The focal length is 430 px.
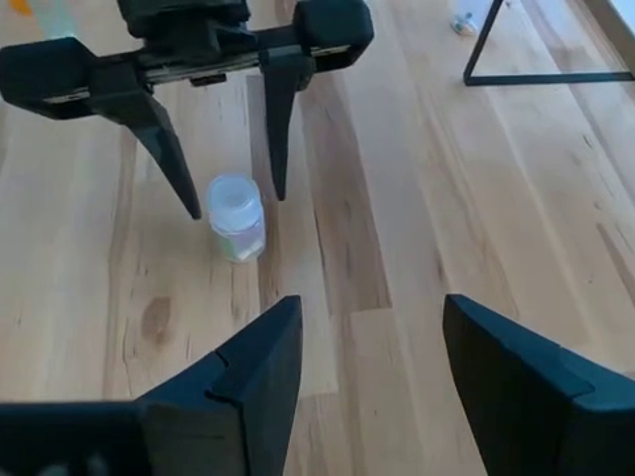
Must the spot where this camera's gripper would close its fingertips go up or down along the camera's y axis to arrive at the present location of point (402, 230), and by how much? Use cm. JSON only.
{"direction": "up", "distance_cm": 2.4}

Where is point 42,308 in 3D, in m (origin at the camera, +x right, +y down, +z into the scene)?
(-0.174, 0.045, 0.278)

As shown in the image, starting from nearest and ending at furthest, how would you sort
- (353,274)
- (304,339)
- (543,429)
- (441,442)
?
(543,429), (441,442), (304,339), (353,274)

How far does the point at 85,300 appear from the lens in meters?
0.282

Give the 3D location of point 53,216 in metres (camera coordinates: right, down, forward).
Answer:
(-0.187, -0.015, 0.311)

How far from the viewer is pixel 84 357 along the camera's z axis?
0.265 metres

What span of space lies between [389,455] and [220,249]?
17.2 centimetres

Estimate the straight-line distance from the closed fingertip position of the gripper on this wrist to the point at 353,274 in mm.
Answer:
193

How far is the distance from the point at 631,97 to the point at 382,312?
1.156 ft

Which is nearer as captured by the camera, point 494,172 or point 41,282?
point 41,282

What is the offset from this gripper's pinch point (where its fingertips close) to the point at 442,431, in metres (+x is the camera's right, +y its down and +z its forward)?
(0.058, 0.095, 0.138)

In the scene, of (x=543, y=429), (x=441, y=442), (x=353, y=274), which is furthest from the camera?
(x=353, y=274)

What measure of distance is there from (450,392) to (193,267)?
0.611ft

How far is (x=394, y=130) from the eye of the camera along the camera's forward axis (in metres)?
0.370

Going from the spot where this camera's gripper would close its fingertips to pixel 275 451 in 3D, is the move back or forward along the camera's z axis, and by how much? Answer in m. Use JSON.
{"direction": "back", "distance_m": 0.030}

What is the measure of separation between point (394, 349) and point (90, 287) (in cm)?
20.3

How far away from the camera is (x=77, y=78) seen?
0.201 metres

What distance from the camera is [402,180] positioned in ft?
1.129

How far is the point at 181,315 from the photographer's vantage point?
0.281m

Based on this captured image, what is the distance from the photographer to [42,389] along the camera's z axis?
25.5 centimetres

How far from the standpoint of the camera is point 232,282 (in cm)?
29.4

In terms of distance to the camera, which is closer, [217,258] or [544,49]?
[217,258]

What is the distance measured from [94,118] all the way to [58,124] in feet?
0.088

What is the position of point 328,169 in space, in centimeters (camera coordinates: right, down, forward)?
(1.0, -5.5, 34.5)

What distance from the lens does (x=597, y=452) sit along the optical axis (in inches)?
2.02

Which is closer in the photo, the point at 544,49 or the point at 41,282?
the point at 41,282

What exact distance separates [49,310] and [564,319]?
0.343 metres
